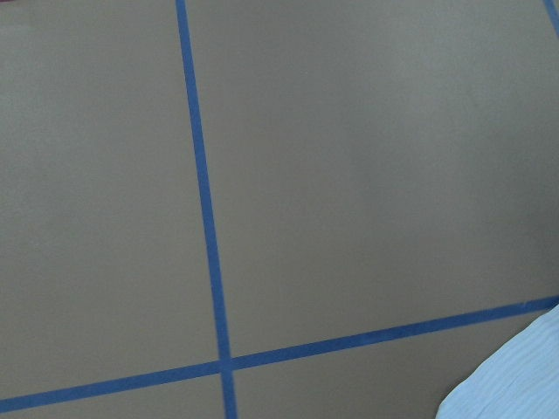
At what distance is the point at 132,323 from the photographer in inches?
13.59

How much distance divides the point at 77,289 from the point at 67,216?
6.7 cm

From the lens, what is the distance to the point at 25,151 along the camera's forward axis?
0.382m

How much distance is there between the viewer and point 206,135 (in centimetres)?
39.2

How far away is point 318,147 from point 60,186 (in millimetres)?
243

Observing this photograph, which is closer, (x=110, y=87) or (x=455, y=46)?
(x=110, y=87)

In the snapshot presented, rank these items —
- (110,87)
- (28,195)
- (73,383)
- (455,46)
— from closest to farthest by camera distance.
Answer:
1. (73,383)
2. (28,195)
3. (110,87)
4. (455,46)

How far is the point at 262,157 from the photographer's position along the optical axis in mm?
388

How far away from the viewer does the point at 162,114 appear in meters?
0.396

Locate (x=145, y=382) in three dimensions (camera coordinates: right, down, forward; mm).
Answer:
(-110, 140, 333)

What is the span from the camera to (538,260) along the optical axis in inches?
14.63

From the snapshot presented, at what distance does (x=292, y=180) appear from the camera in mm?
384

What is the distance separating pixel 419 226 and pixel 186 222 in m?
0.214

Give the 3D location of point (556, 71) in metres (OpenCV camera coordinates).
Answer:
(0.291, -0.148, 0.424)

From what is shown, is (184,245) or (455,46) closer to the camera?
(184,245)

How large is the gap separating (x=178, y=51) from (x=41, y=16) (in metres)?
0.150

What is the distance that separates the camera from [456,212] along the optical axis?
38.1 centimetres

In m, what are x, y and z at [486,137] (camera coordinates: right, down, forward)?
(0.204, -0.074, 0.402)

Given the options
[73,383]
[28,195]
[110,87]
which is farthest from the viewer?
[110,87]

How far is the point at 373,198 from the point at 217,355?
0.197 meters

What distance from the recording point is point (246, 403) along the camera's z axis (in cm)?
33.2

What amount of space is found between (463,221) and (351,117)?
0.476 feet
